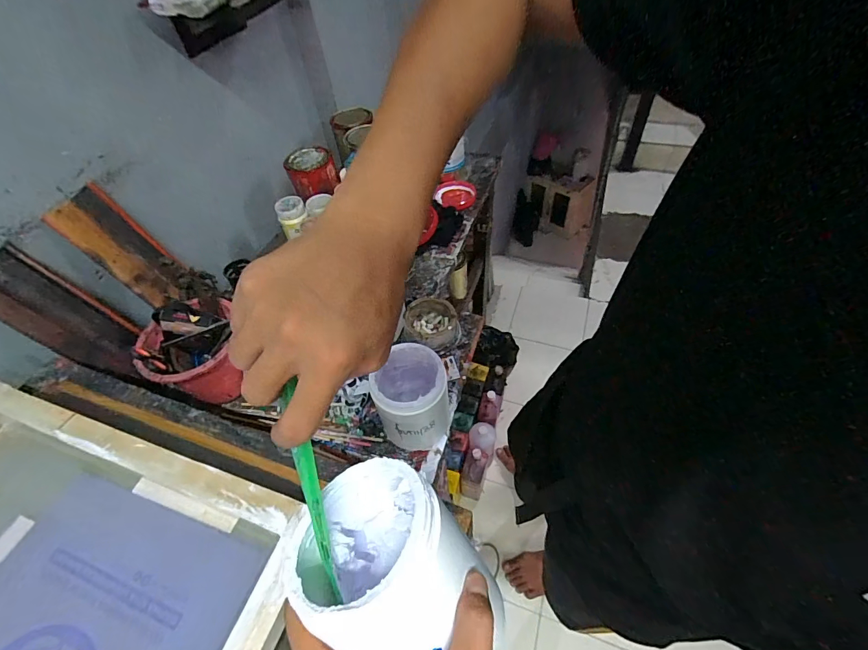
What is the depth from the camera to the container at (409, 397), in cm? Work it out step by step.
Opposite edges: (411, 342), (411, 451)
Real span across the view ≈ 15.5 cm
Apparent span = 451 − 342 = 109 px
Focal length ≈ 390 px
Distance = focal length × real span / apparent span = 390 × 15.5 / 109 = 55.5 cm
